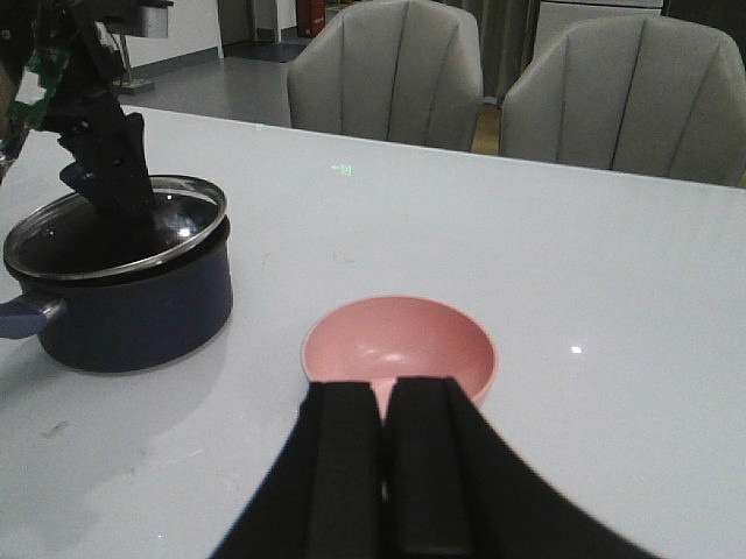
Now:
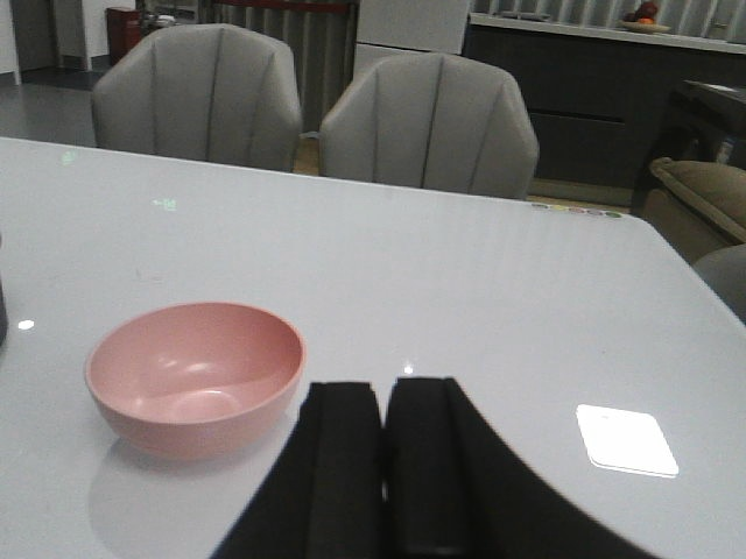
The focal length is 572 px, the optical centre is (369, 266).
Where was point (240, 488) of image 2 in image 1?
hidden
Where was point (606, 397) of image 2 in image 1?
out of view
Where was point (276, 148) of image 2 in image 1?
[456, 123]
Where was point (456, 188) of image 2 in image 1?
[652, 165]
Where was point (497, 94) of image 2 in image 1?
[710, 60]
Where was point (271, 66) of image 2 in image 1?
[454, 39]
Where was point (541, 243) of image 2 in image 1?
out of view
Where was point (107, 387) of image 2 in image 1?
[317, 371]
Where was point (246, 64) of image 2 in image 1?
[430, 38]
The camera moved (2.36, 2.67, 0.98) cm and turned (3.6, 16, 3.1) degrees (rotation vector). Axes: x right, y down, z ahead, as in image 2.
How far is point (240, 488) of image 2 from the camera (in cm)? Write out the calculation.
Match in image 1: hidden, so can't triangulate
Depth ≈ 35.2 cm
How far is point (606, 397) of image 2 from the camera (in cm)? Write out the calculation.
Match in image 1: out of view, so can't triangulate
Depth ≈ 47.5 cm
